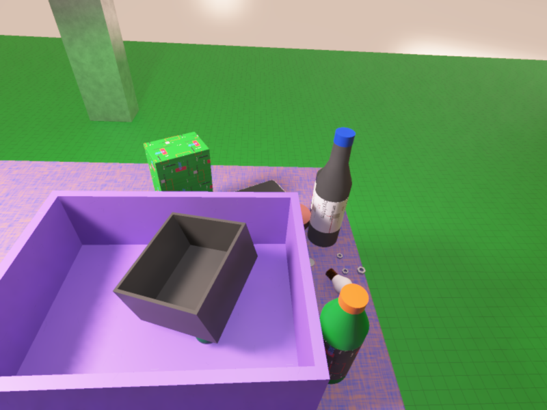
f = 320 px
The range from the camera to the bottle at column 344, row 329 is 357mm.
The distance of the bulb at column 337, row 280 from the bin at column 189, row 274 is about 240mm.
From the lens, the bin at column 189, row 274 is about 512mm away.
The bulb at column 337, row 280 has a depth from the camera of 538mm.
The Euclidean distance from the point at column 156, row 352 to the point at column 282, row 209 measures 289mm.
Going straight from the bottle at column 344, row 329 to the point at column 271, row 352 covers 154mm.
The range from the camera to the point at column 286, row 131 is 2768mm.
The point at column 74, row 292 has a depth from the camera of 520mm.
